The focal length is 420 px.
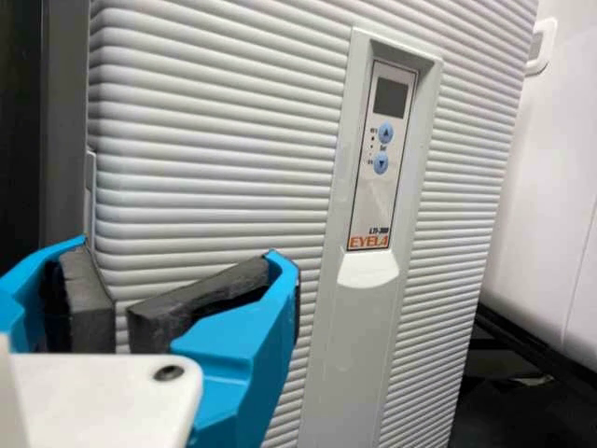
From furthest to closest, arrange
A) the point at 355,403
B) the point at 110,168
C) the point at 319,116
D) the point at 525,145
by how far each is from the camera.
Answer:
the point at 525,145, the point at 355,403, the point at 319,116, the point at 110,168

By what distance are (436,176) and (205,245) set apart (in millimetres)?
159

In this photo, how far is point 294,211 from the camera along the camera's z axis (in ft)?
0.690

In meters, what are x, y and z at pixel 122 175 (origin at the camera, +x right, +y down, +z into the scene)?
(-0.069, -0.018, 0.167)

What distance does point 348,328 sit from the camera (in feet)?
0.813

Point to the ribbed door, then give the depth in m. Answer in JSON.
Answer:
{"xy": [214, 177], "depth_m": 0.184}

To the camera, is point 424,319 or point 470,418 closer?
point 424,319

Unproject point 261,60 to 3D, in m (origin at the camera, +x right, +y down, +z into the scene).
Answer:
(-0.015, -0.070, 0.184)

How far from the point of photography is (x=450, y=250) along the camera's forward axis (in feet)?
0.970

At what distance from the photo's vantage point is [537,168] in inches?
13.19

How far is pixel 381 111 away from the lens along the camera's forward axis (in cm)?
23.2

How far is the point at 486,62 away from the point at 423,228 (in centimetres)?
11.7

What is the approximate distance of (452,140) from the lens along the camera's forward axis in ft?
0.897

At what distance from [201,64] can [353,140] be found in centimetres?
8.8

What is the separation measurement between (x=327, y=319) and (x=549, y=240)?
0.652ft

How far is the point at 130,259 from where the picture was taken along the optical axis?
0.571 feet

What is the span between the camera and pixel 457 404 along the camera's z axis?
1.366 feet

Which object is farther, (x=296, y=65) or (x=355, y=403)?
(x=355, y=403)
